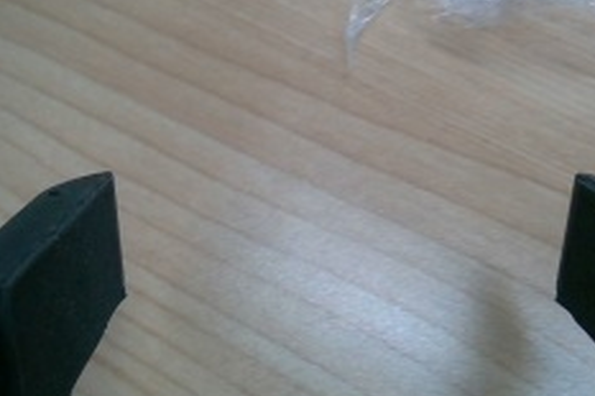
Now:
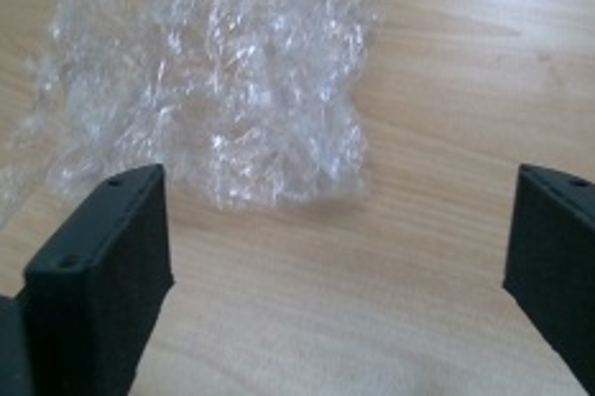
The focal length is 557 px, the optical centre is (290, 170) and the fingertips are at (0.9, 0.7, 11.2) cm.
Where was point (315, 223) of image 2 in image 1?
out of view
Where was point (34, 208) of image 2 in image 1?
[393, 21]
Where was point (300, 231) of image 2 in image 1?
out of view
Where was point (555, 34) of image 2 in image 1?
out of view
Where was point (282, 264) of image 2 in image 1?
out of view
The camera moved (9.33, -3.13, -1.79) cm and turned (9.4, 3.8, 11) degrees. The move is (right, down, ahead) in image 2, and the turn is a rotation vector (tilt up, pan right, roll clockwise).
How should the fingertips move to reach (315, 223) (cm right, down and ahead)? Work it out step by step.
In image 1: out of view, so can't triangulate
Estimated depth ≈ 16.7 cm
Right of the camera = (x - centre x) × depth / focal length = (315 - 290) × 16.7 / 557 = 0.7 cm
Down from the camera = (y - centre y) × depth / focal length = (223 - 170) × 16.7 / 557 = 1.6 cm
From the fingertips = (right, down, depth) - fingertips = (0.7, 1.6, 16.7) - (0.9, 0.7, 11.2) = (-0.2, 0.9, 5.5) cm
Between the fingers? no
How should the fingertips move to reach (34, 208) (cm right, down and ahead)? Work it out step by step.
In image 1: (393, 21)
Lens distortion: small
With the camera's turn undone = (393, 21) rotated by (-9.4, -3.8, -11) degrees = (332, 103)
Shift in x = 332 - 34 = 298 px
Pixels from centre = 332 - 290 = 42 px
Depth = (focal length × move right - pixels from centre × move ahead) / shift = (557 × 9.33 - 42 × (-1.79)) / 298 = (5196.81 - (-75.18)) / 298 = 5271.99 / 298 = 17.7 cm
Right of the camera = (x - centre x) × depth / focal length = (34 - 290) × 17.7 / 557 = -8.1 cm
Down from the camera = (y - centre y) × depth / focal length = (208 - 170) × 17.7 / 557 = 1.2 cm
From the fingertips = (right, down, depth) - fingertips = (-8.1, 1.2, 17.7) - (0.9, 0.7, 11.2) = (-9.0, 0.5, 6.5) cm
Between the fingers? no
